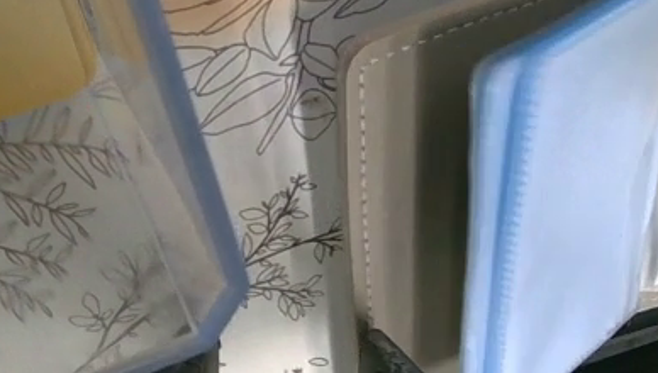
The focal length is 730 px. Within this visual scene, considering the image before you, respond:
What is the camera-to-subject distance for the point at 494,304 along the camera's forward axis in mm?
138

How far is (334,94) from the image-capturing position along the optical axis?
132 millimetres

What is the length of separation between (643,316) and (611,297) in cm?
5.3

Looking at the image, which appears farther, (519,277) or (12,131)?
(519,277)

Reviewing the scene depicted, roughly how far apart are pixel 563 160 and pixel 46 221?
9.2 cm

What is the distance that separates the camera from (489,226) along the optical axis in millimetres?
130

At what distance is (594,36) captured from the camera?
127 millimetres

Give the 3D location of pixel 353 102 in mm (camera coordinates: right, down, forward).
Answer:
(4, -15, 133)

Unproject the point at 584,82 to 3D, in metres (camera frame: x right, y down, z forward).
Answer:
(0.044, -0.018, 0.130)

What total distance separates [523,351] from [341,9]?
0.257 ft

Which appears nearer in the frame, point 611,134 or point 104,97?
point 104,97

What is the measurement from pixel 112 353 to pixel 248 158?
0.158ft

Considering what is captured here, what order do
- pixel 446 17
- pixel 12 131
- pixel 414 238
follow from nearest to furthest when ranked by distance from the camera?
pixel 12 131
pixel 446 17
pixel 414 238

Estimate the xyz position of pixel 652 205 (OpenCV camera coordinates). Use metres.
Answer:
(0.077, 0.005, 0.178)

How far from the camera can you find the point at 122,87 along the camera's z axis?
0.378 feet

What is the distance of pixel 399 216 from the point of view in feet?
0.49

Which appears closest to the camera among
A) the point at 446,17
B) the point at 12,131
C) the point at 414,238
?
the point at 12,131

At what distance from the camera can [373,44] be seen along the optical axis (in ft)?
0.42

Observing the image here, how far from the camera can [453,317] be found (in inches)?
6.68

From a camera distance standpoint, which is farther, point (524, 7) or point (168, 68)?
point (524, 7)

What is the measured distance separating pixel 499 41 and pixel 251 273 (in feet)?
0.21

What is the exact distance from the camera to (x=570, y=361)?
170mm

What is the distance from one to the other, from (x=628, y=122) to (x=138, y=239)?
0.324 ft
